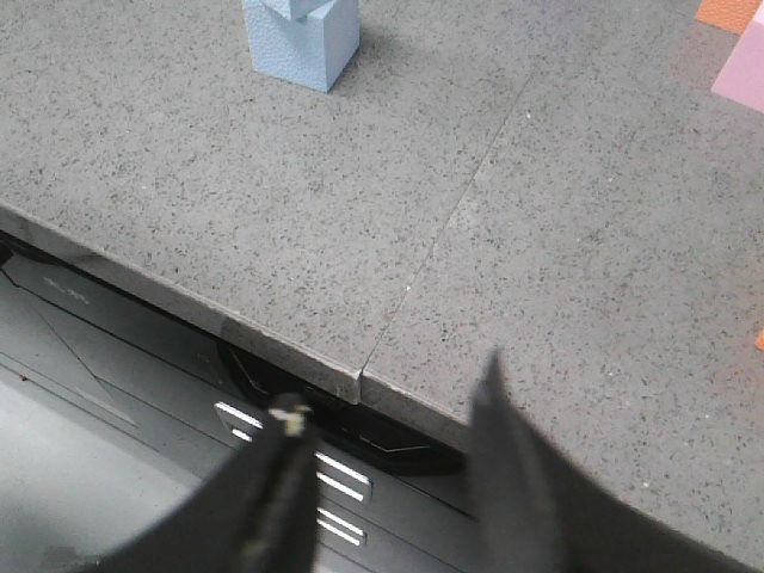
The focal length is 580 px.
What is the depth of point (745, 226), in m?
0.36
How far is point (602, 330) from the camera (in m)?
0.31
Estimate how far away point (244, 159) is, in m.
0.38
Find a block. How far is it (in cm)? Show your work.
Position in the image: (306, 50)
Endpoints: (250, 45), (357, 45)
Apparent span = 357 - 250 = 107 px
Physical span ≈ 7.7 cm
Distance = focal length · physical span / apparent span = 580 · 7.7 / 107 = 41.7 cm
